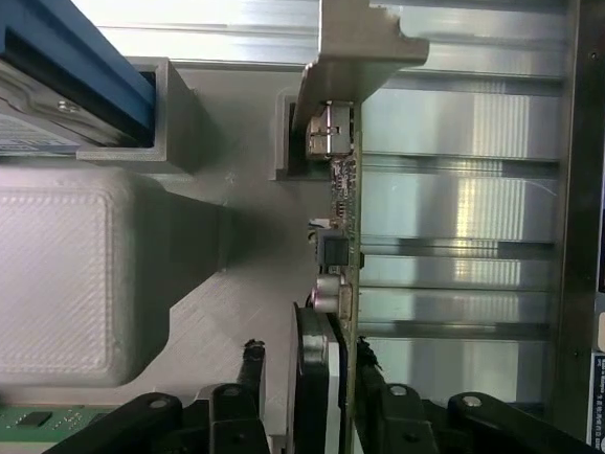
What's the distance from my viewpoint to the gpu seen at [338, 240], in cm? Tell me briefly.
Answer:
Depth: 12.3 cm.
Say whether the spot at [596, 229] sits closer to the lens than the spot at [463, 446] does.
Answer:
no
Where along the depth axis is the spot at [82, 134], counting from the camera, in cm? Tell me briefly.
Answer:
About 13.2 cm from the camera.
Depth of the spot at [223, 39] from the viewer, in cm? Tell me briefly.
Answer:
Depth: 19.4 cm.
Less than 9.2 cm between the lens and the spot at [566, 276]?
Answer:
no
I need the actual distance from the gpu seen at [338, 240] to the spot at [431, 65], not the on-screen one. Measure in cm. Answer in a sentence.
Answer:
They're about 12.2 cm apart.
